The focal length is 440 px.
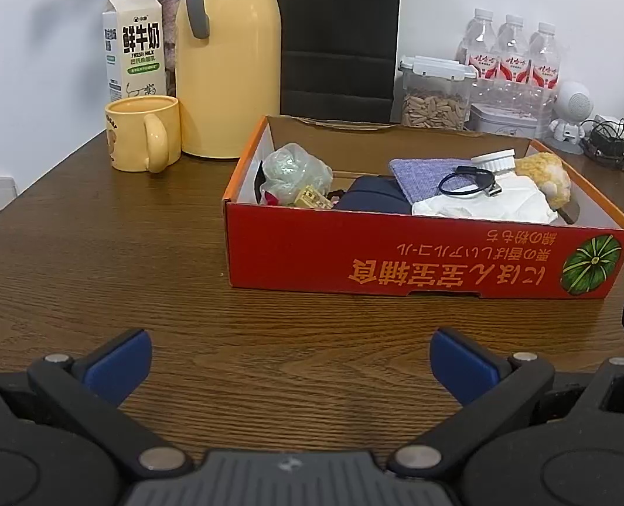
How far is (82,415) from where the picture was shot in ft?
0.23

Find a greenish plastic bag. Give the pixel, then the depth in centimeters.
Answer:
(295, 172), 38.5 centimeters

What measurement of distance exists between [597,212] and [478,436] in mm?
364

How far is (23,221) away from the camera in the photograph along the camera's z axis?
1.258 ft

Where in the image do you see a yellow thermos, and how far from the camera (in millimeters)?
[231, 50], 469 millimeters

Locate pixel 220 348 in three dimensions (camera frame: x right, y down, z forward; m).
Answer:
(-0.057, 0.061, 0.268)

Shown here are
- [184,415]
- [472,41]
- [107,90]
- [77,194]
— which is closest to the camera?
[184,415]

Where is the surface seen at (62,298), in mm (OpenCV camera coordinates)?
(-187, 37, 292)

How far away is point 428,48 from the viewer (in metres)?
0.69

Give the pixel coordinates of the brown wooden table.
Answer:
(90, 278)

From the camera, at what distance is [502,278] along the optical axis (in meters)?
0.31

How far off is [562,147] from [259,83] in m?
0.57

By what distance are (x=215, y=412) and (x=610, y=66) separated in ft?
2.97

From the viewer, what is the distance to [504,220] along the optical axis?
31.2 cm

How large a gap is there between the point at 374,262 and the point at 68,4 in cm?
77.3

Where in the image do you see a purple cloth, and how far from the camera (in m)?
(424, 175), 0.372 m

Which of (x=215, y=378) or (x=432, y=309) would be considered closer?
(x=215, y=378)

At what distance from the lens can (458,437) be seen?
2.69 inches

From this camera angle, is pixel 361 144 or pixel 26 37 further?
pixel 26 37

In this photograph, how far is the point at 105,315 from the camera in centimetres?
28.3

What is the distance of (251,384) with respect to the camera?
0.806 ft

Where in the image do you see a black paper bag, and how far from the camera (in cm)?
(339, 20), 57.2 cm

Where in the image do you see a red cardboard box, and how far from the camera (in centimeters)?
(412,263), 30.1 centimeters
